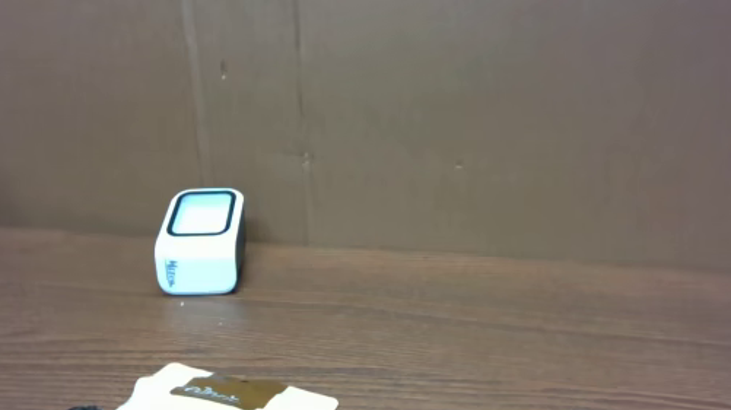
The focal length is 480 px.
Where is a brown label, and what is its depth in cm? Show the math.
Location: (244, 394)
Edge pixels: (177, 387), (272, 397)
Apparent size = √((272 - 177)² + (397 - 387)²) = 96 px
True size ≈ 8.0 cm
Distance = focal length × true size / apparent size = 480 × 8.0 / 96 = 40.0 cm
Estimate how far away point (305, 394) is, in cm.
37.3
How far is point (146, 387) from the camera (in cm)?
38.7
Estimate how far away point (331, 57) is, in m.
0.549
